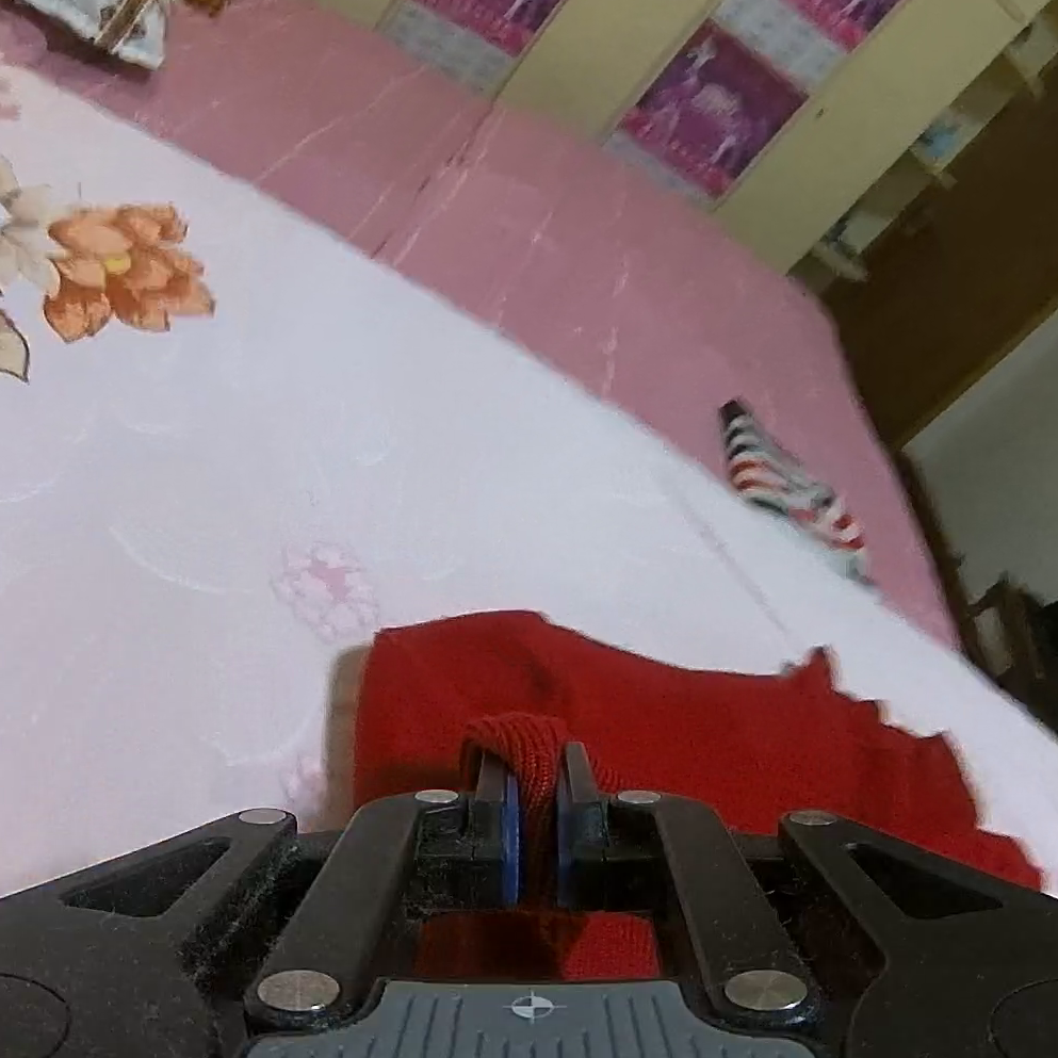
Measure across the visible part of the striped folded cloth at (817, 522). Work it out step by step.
True span ≈ 28.0 cm
Endpoints: (720, 428), (870, 574)
Span in the image = √((870 - 720)² + (574 - 428)²) = 209 px
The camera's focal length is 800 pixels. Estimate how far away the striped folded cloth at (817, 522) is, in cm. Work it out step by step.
Depth = focal length × true span / span in the image = 800 × 28.0 / 209 = 107.2 cm
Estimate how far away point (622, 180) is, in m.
1.56
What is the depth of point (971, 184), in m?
2.51
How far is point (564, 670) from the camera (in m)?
0.24
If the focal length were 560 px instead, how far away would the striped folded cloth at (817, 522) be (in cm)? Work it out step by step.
Depth = focal length × true span / span in the image = 560 × 28.0 / 209 = 75.0 cm
